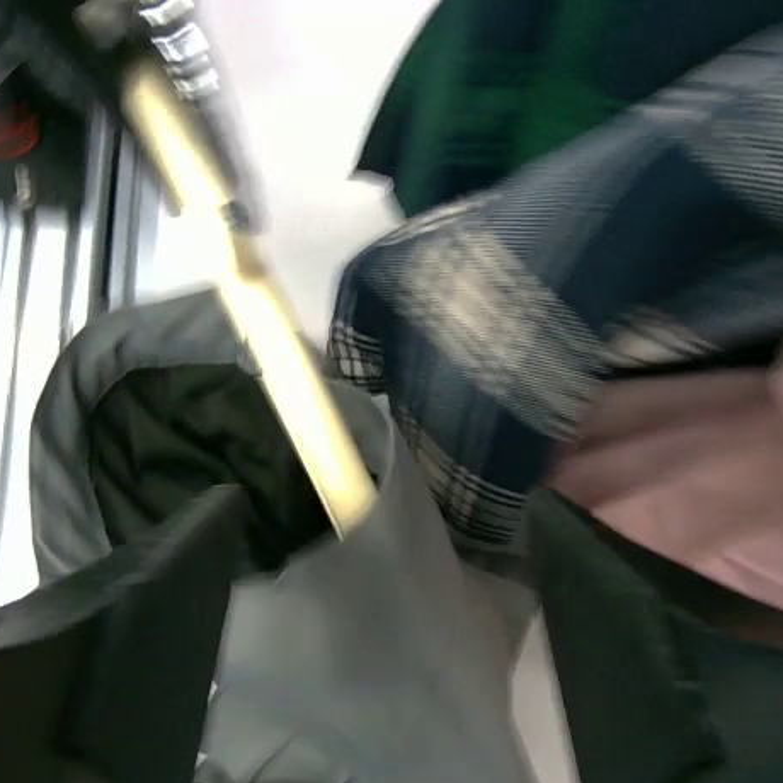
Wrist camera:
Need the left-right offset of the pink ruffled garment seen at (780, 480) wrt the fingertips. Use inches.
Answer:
Just about 3.8 inches to the right.
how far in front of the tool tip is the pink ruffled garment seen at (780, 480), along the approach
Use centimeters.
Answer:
Still 1.0 centimeters.
